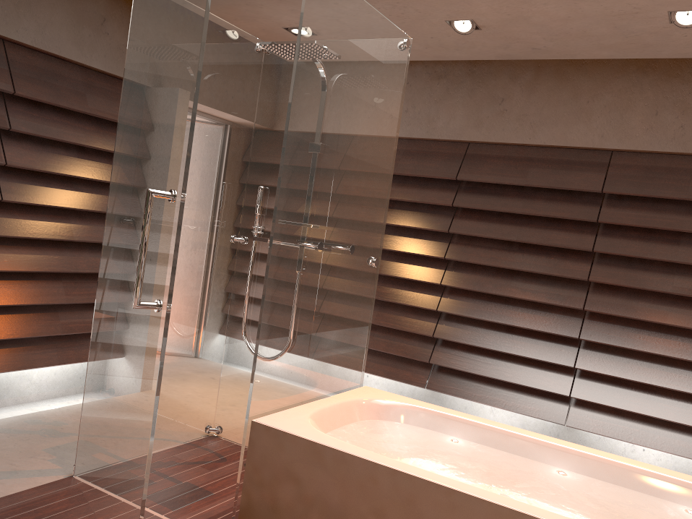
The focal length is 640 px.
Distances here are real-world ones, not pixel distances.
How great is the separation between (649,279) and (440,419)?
1897mm

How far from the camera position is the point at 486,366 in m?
4.43

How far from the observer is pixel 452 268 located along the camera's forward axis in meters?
4.60

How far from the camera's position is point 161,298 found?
2.13 meters

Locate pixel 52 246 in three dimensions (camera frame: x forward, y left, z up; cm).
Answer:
(379, 173, 7)

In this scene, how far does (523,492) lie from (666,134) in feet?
8.84

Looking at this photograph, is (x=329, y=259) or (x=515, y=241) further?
(x=515, y=241)

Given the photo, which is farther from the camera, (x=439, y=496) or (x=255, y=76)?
(x=255, y=76)

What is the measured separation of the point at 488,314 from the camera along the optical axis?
4.41 metres

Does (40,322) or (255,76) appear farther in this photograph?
(40,322)

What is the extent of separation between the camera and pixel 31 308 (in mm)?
3741

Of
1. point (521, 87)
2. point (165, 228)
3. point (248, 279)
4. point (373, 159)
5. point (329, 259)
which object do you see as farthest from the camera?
point (521, 87)

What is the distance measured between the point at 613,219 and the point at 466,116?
1.26 m

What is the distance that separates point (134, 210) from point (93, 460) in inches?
40.7

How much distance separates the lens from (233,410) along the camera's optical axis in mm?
3537

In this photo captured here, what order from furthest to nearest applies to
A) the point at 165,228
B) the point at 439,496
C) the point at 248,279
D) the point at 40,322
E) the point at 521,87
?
1. the point at 521,87
2. the point at 40,322
3. the point at 248,279
4. the point at 165,228
5. the point at 439,496

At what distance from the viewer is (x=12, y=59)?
11.3 ft

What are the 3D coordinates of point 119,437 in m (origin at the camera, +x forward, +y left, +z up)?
(2.36, 0.83, -0.65)

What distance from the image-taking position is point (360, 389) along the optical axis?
3.06m

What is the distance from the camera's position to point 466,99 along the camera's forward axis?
15.1 feet

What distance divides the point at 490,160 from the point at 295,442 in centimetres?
287

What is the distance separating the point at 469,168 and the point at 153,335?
296 cm

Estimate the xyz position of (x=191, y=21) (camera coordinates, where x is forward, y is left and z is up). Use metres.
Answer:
(2.13, 0.52, 0.79)
